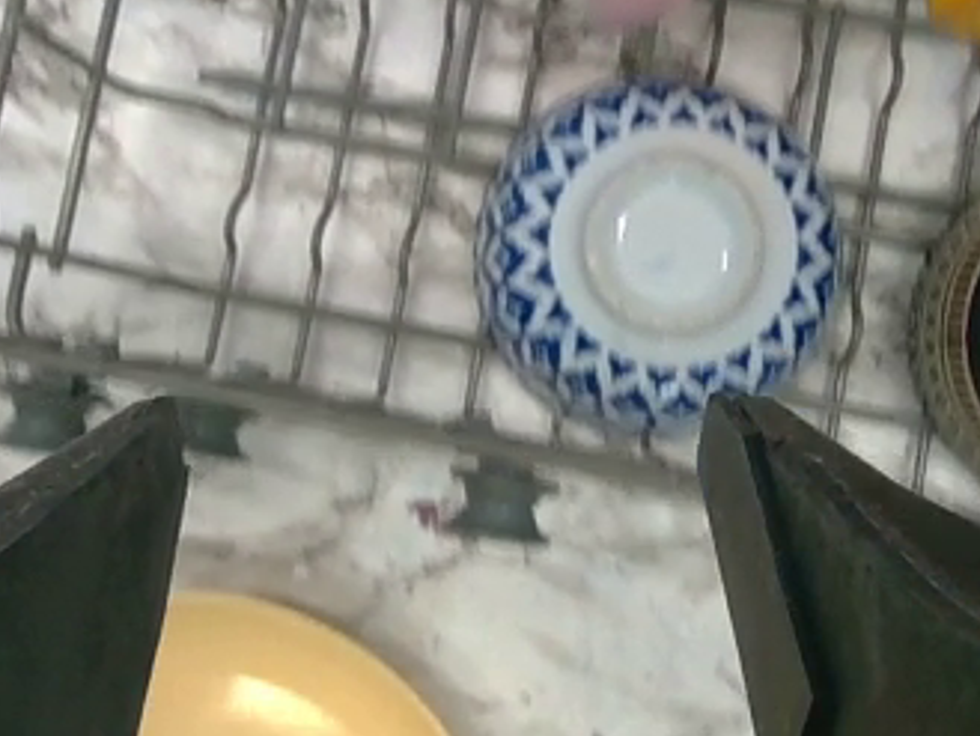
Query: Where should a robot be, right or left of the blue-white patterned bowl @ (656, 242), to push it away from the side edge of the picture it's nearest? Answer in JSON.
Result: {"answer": "right"}
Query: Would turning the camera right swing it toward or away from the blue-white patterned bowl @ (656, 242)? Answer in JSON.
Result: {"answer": "toward"}
